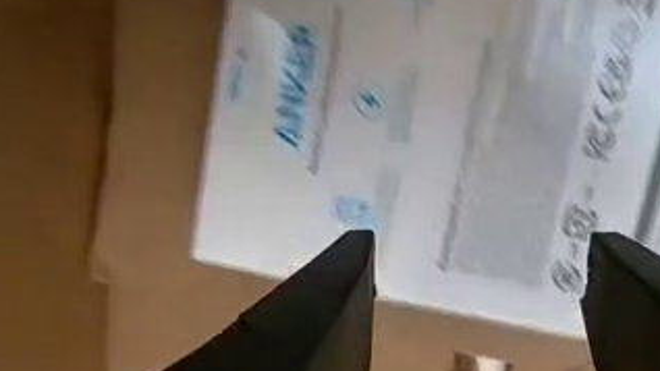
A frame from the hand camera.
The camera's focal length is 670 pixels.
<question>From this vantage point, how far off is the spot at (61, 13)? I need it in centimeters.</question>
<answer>Approximately 16.4 cm.</answer>
